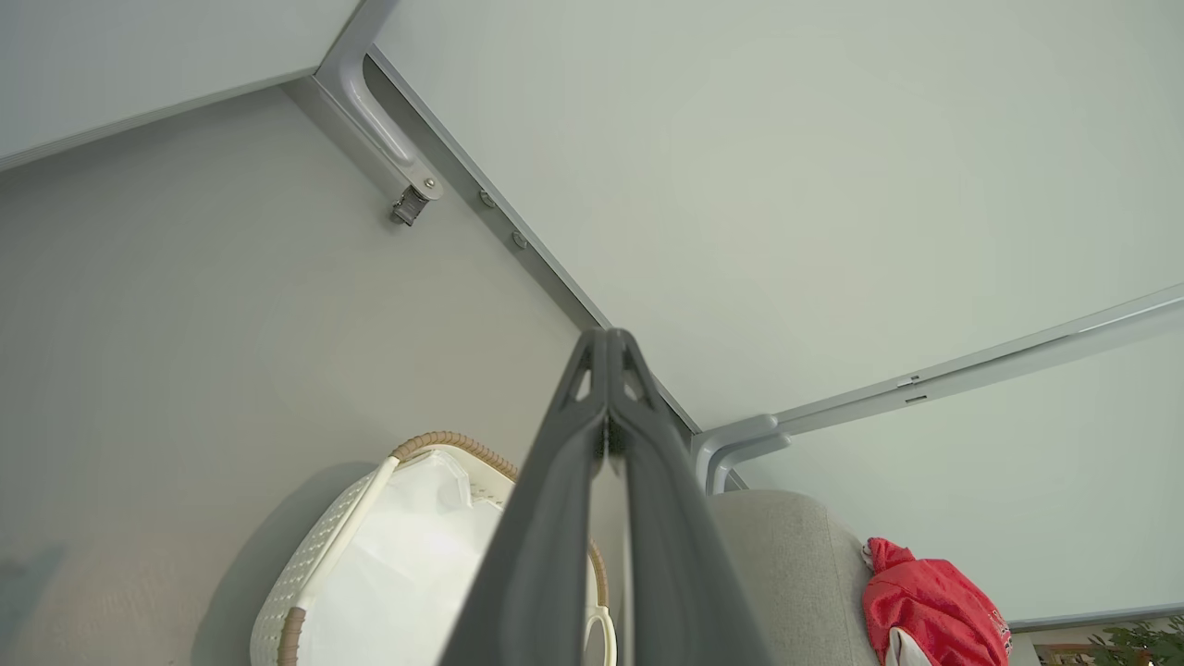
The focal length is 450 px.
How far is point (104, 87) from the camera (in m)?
0.329
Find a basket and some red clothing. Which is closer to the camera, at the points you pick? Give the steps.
Basket: pixel (318, 578), depth: about 31.4 cm
Red clothing: pixel (934, 610), depth: about 52.9 cm
Depths: 31.4 < 52.9
Closer to the camera: basket
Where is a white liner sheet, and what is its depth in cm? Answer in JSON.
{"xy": [407, 565], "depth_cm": 45.4}
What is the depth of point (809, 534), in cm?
64.9
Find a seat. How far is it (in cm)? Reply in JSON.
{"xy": [785, 574], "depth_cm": 60.9}
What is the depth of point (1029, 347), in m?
0.736
